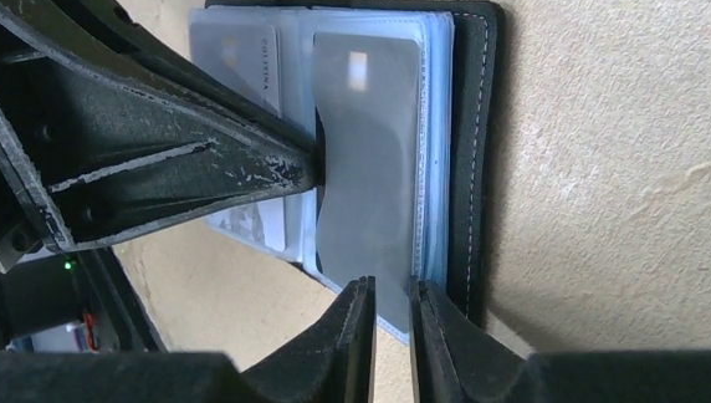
**From the camera, how far is the card holder at pixel [475, 139]?
a. 7 cm
b. 27 cm
c. 55 cm
d. 13 cm**
d

**How far does the camera sit from the grey credit card at pixel [367, 153]?
a. 16 cm
b. 8 cm**
a

**The spot at pixel [530, 132] — depth?
a. 13 cm
b. 6 cm**
a

**I need to know if the spot at pixel [101, 277] is closer than 100 cm to the camera.
a. Yes
b. No**
a

**how far away is the spot at pixel [694, 188] from the card holder at pixel [475, 139]
a. 1 cm
b. 2 cm
c. 11 cm
d. 5 cm**
d

